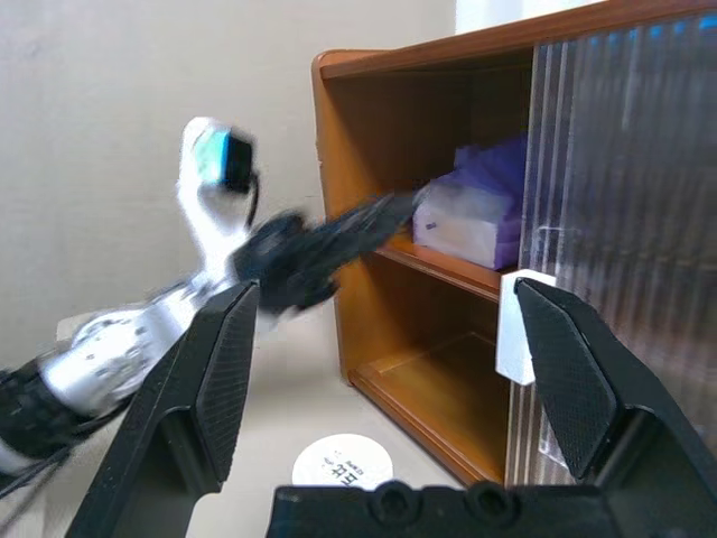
Is point (70, 82) or point (396, 286) the nearer one? point (396, 286)
Give me the range from the camera to point (213, 231). 27.2 cm
Using depth, how far is point (455, 410) from point (213, 231)? 24.1 cm
Is it point (455, 410) or point (630, 504) that's closer to the camera? point (630, 504)
Is point (215, 271) out past 38 cm from the camera? (Y/N) N
